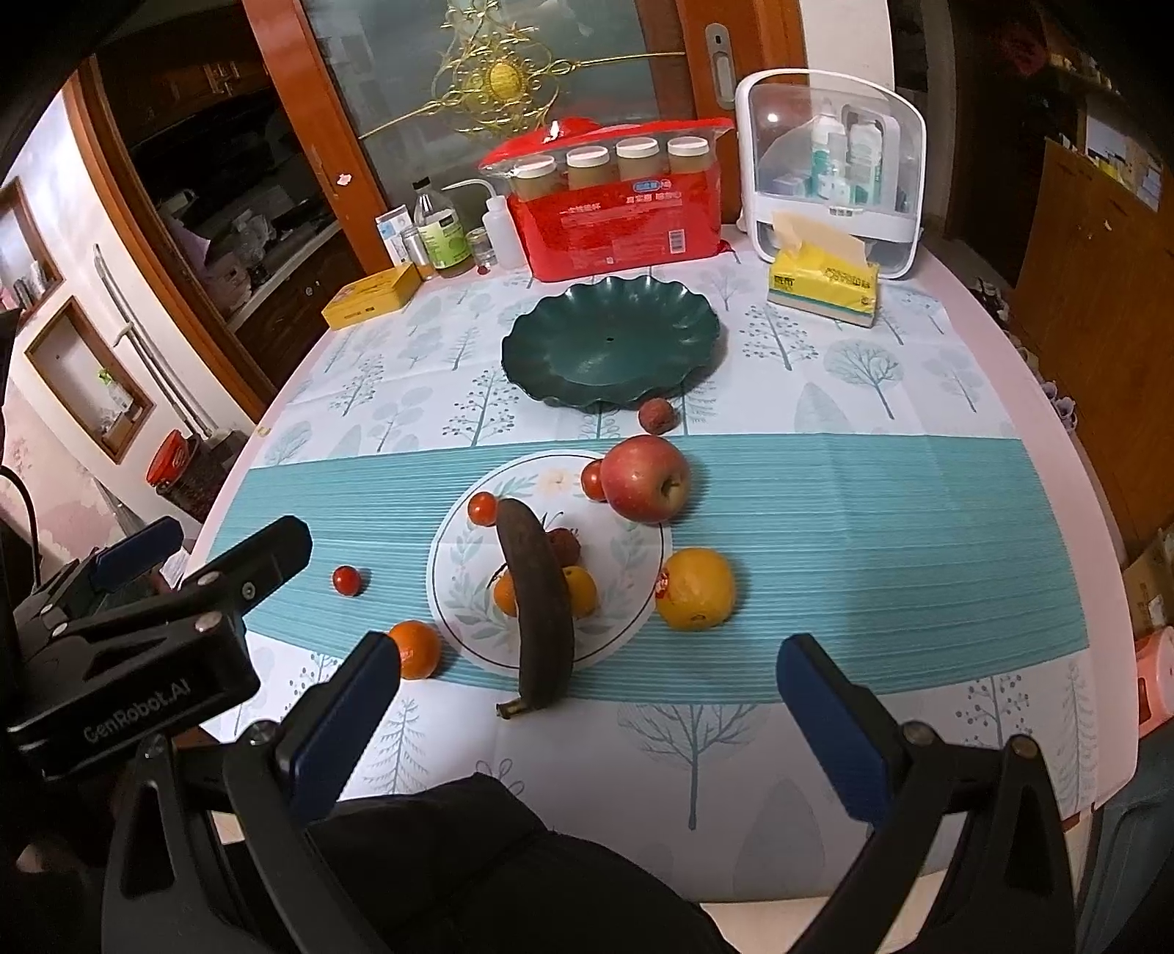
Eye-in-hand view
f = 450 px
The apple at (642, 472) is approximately 6 centimetres in width.
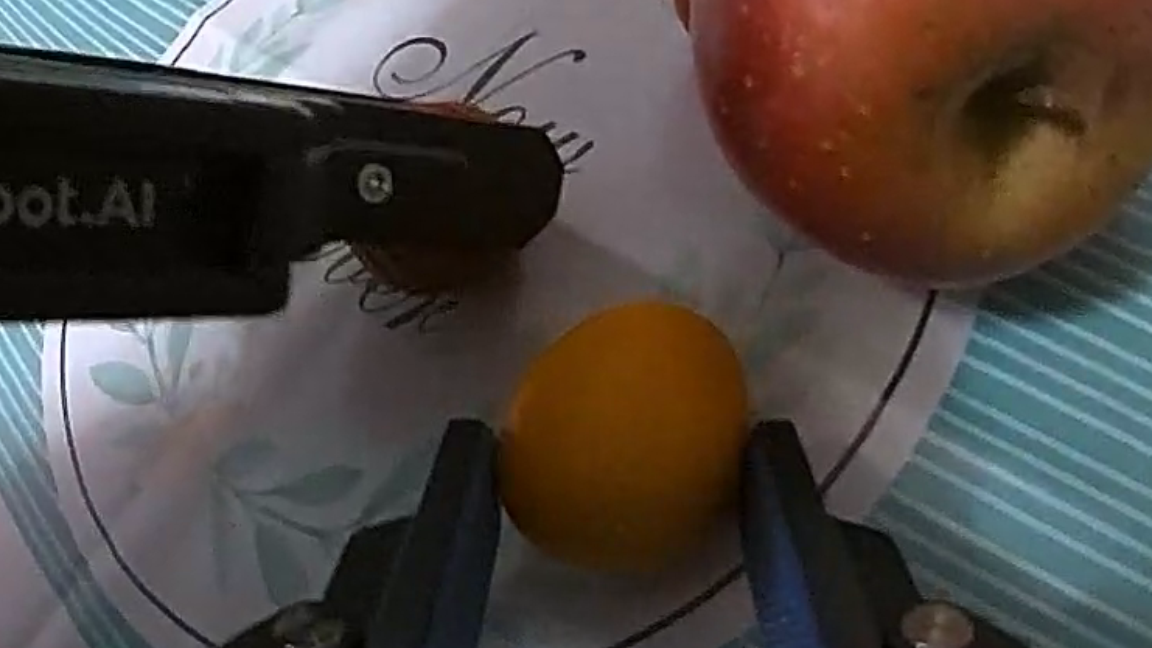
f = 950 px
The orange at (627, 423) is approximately 3 centimetres in width.
